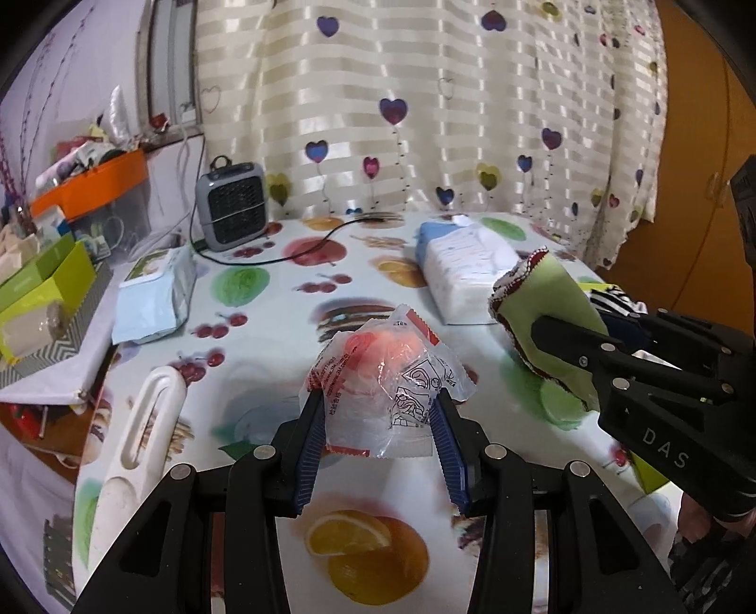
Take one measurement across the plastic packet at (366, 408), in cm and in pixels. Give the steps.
Actual span ≈ 6.7 cm
Endpoints: (326, 446), (442, 341)
Span in pixels = sqrt((442 - 326)^2 + (446 - 341)^2) = 156 px
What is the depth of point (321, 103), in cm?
42.6
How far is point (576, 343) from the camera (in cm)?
11.0
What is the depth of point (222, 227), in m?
0.389
